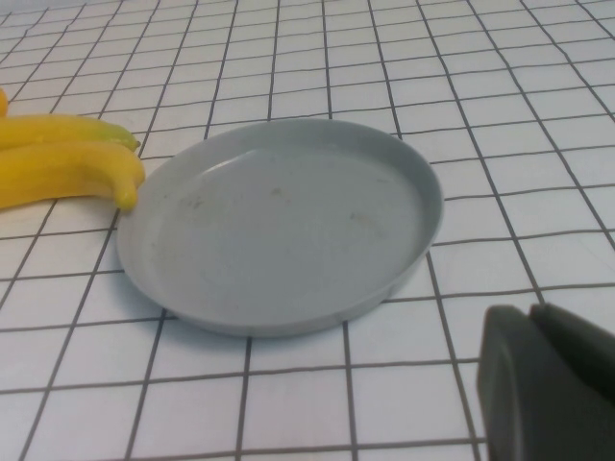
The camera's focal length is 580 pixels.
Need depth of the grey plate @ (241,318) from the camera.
approximately 12.0in
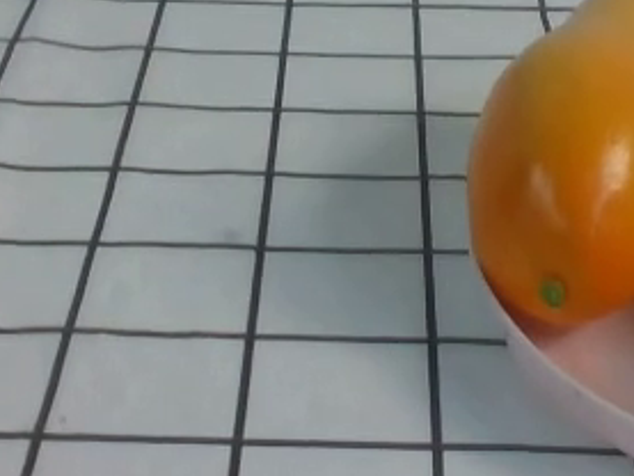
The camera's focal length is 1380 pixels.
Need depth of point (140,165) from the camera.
approximately 17.1in
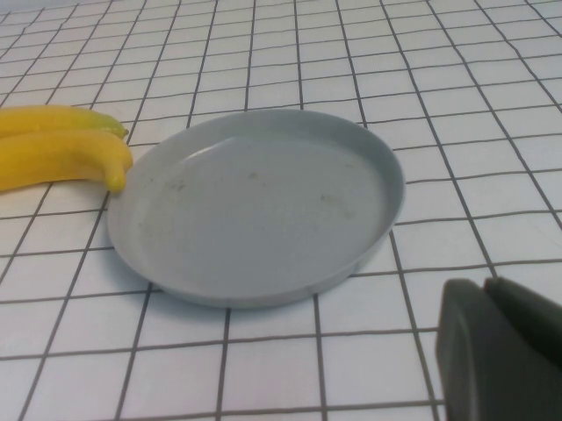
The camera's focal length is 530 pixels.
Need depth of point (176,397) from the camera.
approximately 10.2in
